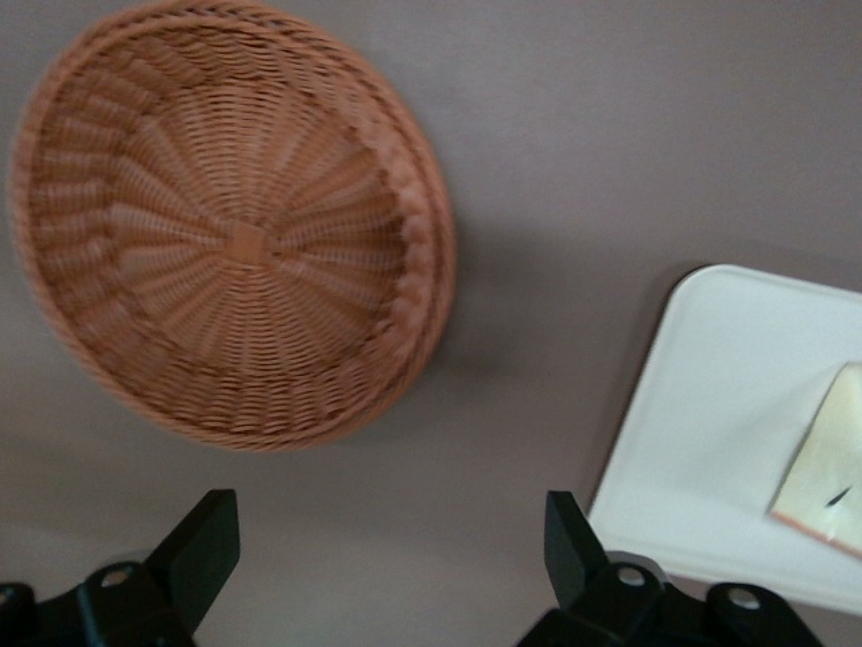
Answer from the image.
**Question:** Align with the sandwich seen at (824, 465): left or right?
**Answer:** right

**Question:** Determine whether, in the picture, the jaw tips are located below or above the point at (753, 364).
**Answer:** Below

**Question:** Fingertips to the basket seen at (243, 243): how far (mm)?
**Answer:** 280

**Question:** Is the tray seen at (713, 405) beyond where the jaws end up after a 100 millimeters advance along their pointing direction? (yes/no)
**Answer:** Yes

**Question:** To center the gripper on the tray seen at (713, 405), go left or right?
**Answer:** right

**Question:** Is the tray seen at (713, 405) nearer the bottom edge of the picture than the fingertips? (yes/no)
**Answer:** No

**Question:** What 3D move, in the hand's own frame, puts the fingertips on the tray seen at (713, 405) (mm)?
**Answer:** right: 233, down: 47 and forward: 241

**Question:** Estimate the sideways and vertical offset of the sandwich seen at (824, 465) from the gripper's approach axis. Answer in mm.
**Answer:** right: 331 and down: 99

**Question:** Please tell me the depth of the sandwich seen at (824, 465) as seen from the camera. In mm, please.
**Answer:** 422

